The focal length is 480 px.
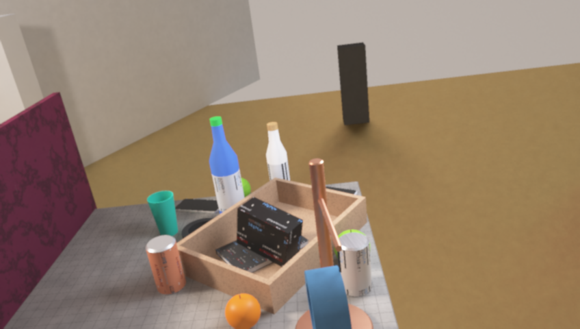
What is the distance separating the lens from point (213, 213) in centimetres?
141.4

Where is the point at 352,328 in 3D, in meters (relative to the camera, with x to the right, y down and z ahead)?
(0.118, 0.309, 0.910)

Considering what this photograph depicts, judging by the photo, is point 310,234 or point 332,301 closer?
point 332,301

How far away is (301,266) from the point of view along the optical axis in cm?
104.8

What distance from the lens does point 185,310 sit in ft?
3.406

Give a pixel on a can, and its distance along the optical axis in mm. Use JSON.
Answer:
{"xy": [165, 264], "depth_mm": 1057}

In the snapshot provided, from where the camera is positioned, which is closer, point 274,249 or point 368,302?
point 368,302

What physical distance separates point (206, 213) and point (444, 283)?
4.780ft

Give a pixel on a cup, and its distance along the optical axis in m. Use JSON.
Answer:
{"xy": [163, 212], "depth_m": 1.288}

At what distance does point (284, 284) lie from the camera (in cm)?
100.6

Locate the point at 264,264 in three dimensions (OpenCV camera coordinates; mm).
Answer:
(-61, 237, 1142)

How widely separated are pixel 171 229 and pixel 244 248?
246mm

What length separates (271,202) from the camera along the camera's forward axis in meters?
1.401

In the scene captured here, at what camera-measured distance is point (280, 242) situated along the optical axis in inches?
43.27

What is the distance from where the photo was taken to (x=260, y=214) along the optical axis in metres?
1.122

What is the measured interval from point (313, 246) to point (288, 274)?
9.6 cm

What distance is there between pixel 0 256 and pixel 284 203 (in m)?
0.720

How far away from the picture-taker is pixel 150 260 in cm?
106.0

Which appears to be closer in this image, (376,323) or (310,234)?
(376,323)
